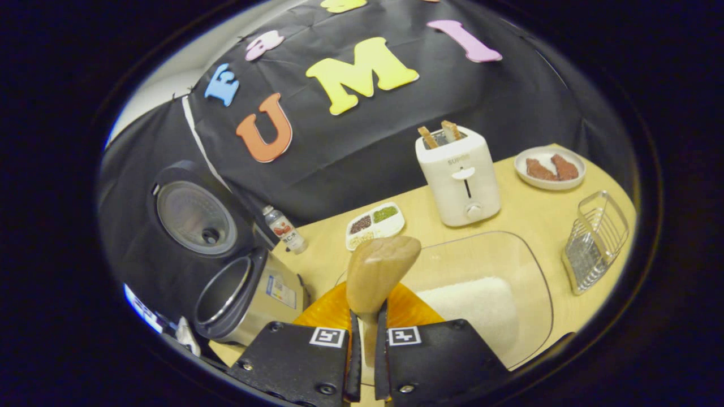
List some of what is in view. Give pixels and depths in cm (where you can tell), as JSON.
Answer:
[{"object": "plate", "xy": [547, 168]}, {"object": "wooden spoon", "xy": [378, 272], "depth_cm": 8.4}, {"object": "white toaster", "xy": [461, 175], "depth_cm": 25.4}, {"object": "wire chopstick holder", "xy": [594, 243]}, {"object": "clear tray", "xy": [531, 271]}, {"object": "small bottle", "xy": [285, 230], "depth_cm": 51.0}]

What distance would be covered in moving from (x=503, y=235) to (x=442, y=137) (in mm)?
275

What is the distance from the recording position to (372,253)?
8.6cm

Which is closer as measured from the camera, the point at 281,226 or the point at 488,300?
the point at 488,300

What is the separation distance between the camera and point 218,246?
282mm

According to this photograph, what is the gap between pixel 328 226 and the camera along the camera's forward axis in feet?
2.122

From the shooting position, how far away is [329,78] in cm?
50.1

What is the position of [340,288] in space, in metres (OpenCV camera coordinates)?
(-0.017, 0.068, 0.120)

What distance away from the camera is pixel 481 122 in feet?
1.484

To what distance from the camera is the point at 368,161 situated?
0.625 metres

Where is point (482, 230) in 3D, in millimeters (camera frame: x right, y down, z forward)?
(226, 50, 289)

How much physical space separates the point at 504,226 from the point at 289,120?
0.786m

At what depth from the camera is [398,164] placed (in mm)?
609

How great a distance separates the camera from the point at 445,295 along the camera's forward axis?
0.218 m

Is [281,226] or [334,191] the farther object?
[334,191]

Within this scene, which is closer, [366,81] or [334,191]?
[366,81]

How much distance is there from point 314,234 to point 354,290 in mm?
588

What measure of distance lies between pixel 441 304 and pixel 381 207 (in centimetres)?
39.0
